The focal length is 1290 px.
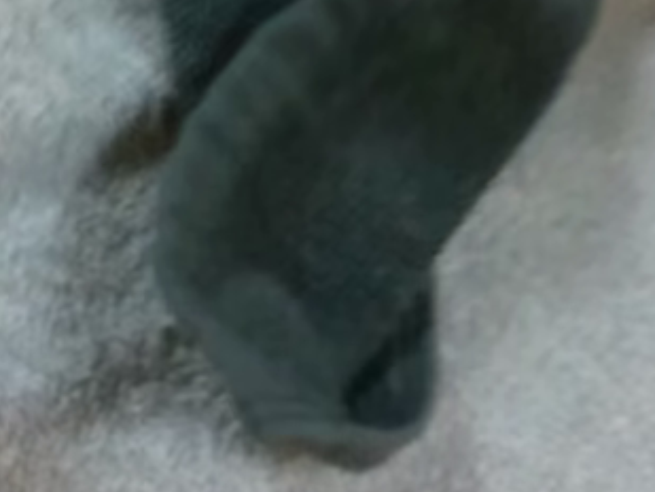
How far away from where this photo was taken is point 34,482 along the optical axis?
0.770ft

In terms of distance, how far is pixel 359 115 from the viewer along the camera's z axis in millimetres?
261

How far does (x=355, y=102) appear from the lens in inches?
10.24

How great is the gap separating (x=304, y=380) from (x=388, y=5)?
7.8cm

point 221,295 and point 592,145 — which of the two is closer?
point 221,295

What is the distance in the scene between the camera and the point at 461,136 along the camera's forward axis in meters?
0.28

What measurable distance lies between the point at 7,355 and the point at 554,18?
141 mm

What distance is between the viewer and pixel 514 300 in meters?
0.29

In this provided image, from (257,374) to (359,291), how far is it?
0.03 m

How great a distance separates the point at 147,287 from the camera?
24.9 centimetres

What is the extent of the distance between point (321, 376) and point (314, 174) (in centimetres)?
4.0

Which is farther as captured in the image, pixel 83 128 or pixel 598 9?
pixel 598 9

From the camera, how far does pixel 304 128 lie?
0.25 meters

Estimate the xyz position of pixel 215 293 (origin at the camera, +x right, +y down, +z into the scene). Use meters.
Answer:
(-0.021, 0.009, 0.247)

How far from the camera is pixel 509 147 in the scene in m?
0.29

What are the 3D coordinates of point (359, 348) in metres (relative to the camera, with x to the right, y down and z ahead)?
(0.006, 0.021, 0.263)

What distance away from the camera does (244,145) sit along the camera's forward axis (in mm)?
249

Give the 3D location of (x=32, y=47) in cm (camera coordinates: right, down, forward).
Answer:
(-5.4, -3.6, 24.5)

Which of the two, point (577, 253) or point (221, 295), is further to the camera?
point (577, 253)

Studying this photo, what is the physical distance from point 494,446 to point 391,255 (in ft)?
0.17

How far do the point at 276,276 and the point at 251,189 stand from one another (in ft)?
0.06
